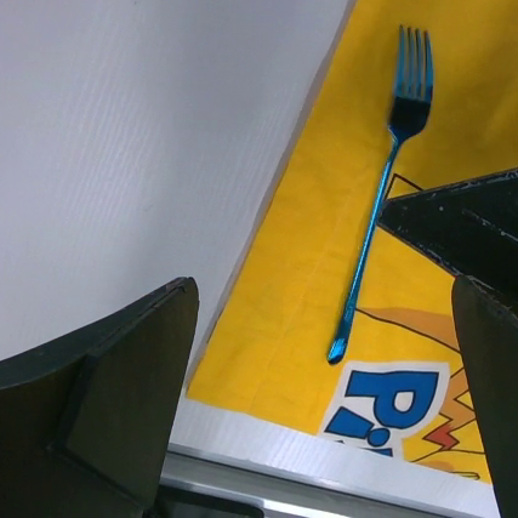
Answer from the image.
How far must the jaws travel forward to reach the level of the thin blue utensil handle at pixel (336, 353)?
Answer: 6.0 cm.
